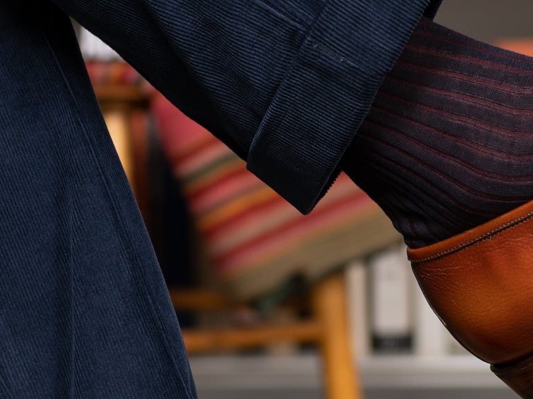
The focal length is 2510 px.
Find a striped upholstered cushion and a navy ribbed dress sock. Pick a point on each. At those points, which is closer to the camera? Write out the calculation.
Striped upholstered cushion: pixel (262, 217), depth ≈ 220.0 cm
Navy ribbed dress sock: pixel (491, 131), depth ≈ 131.2 cm
Comparison: 131.2 < 220.0
Closer: navy ribbed dress sock
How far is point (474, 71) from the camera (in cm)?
131.6
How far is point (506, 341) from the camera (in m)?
1.330
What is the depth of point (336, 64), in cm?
124.2
